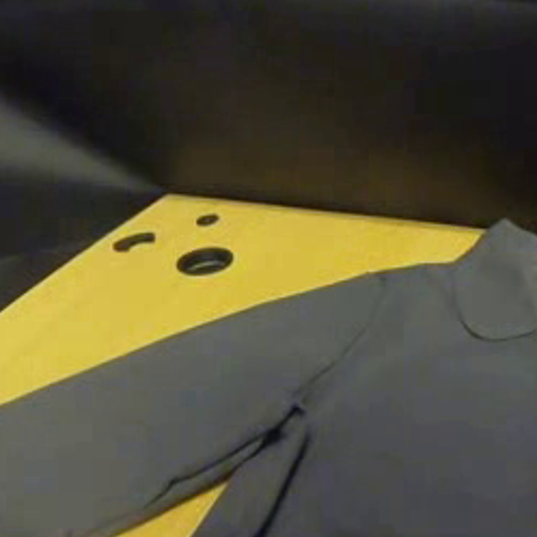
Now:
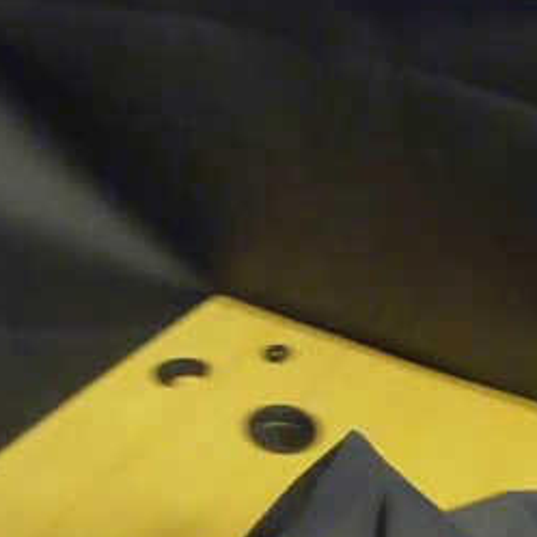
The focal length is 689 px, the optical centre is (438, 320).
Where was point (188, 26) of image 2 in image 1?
[86, 0]
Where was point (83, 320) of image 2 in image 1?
[78, 234]
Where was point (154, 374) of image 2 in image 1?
[110, 249]
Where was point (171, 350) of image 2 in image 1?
[126, 232]
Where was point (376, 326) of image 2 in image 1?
[273, 183]
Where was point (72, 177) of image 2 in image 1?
[40, 128]
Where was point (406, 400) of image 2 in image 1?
[307, 232]
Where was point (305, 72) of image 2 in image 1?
[164, 9]
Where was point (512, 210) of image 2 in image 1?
[319, 64]
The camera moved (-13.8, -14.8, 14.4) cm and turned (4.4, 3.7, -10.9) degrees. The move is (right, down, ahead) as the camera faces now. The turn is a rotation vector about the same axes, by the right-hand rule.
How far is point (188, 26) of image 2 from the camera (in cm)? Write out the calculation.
In image 1: (86, 0)
Lens distortion: too large to triangulate
Estimated depth ≈ 38.9 cm
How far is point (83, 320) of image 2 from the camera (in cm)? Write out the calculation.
In image 1: (78, 234)
Lens distortion: too large to triangulate
Estimated depth ≈ 58.7 cm
